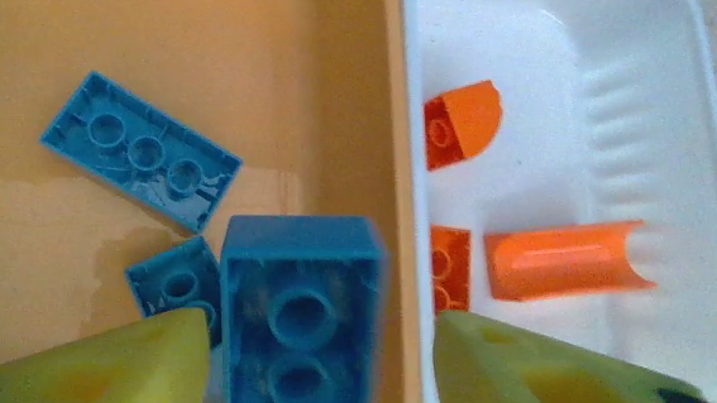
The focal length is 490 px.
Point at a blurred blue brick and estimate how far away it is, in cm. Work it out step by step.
Location: (295, 269)
Opposite edges: (224, 337), (374, 337)
Apparent size = 374 - 224 = 150 px
True size: about 2.7 cm
Distance from the camera = focal length * true size / apparent size = 490 * 2.7 / 150 = 8.8 cm
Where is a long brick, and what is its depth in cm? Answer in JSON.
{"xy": [143, 152], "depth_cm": 17.9}
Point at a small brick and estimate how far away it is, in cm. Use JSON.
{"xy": [172, 279], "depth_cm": 17.6}
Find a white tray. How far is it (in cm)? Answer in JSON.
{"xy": [618, 42], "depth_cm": 26.4}
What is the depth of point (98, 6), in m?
0.20
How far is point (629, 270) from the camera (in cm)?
23.2
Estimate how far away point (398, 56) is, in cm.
17.3
